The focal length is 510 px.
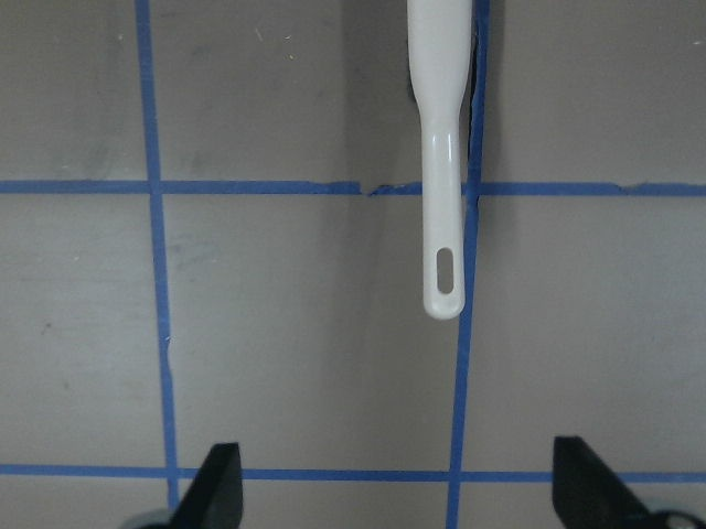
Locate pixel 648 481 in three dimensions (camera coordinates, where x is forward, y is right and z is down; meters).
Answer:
(0.430, 0.248, 0.181)

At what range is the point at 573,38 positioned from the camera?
35.6 cm

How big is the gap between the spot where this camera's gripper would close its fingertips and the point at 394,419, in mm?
270

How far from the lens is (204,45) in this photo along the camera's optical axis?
0.360 m

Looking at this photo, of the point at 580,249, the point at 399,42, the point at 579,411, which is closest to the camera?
the point at 399,42

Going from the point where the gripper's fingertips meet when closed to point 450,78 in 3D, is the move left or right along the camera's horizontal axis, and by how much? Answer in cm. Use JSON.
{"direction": "right", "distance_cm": 4.6}

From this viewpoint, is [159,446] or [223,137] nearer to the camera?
[223,137]

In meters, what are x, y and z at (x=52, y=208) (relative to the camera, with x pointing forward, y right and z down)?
(0.386, -0.229, -0.044)

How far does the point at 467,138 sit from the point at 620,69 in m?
0.116

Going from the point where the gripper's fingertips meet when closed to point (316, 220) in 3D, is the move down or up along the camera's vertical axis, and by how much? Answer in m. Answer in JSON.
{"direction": "up", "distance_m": 0.092}

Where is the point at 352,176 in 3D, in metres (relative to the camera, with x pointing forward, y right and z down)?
(0.379, -0.002, -0.066)

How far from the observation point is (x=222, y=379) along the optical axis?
1.360 ft

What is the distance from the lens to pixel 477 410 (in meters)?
0.418

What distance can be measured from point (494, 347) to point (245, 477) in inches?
9.27

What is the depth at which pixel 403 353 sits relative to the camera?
40.8 centimetres

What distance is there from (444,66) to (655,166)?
186 millimetres

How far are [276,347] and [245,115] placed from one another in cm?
17.9

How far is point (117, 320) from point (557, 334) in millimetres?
348

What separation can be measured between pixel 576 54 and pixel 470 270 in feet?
0.557

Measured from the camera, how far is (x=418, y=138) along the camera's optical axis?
37.3 centimetres

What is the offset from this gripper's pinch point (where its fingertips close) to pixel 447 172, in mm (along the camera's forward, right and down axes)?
(148, 44, -114)

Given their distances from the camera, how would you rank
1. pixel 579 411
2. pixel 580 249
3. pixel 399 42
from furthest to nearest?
pixel 579 411, pixel 580 249, pixel 399 42

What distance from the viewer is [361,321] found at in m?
0.403

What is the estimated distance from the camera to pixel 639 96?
364 millimetres

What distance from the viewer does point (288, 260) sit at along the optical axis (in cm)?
39.3

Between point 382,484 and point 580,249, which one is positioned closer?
point 580,249
